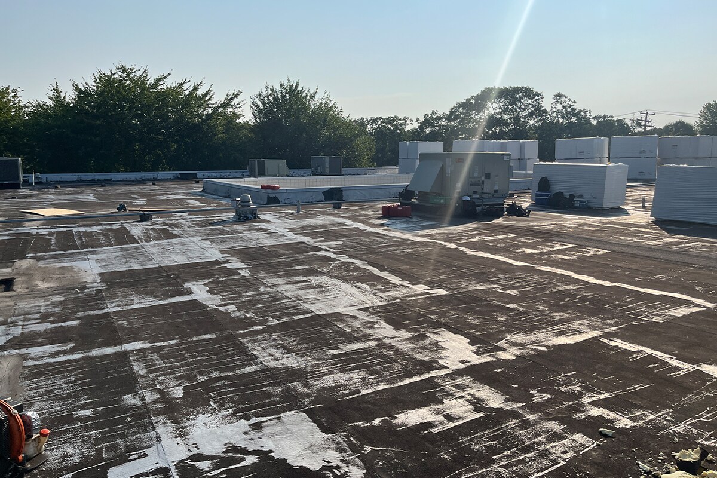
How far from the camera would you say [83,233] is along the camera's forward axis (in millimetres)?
20906

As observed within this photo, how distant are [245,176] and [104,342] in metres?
39.8

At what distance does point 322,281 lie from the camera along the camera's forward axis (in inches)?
545

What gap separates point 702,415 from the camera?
7008 mm

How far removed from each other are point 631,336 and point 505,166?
55.9 ft

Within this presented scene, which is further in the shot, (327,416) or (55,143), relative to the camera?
(55,143)

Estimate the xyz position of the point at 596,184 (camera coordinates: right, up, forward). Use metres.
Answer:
(11.47, 2.61, 27.44)

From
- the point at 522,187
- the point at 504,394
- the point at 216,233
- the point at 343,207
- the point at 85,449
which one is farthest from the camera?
the point at 522,187

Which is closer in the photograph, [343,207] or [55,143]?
[343,207]

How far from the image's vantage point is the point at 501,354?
9.06m

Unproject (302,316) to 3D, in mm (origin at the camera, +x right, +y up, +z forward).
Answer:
(-1095, -1513, 11047)

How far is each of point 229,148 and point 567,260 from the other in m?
45.4

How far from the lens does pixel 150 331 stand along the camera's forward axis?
10.3 m

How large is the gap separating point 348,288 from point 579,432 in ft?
23.4

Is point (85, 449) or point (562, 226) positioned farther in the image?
point (562, 226)

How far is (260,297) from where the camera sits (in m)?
12.5

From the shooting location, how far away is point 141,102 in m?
52.0

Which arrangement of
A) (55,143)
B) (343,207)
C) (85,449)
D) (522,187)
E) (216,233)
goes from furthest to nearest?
(55,143) → (522,187) → (343,207) → (216,233) → (85,449)

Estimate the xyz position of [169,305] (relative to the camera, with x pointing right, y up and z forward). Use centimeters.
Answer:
(-394, -139, 1189)

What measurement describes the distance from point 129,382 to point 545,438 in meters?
5.65

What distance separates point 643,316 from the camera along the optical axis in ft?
35.8

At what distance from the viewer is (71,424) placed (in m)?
6.95

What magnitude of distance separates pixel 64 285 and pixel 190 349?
6.09 metres
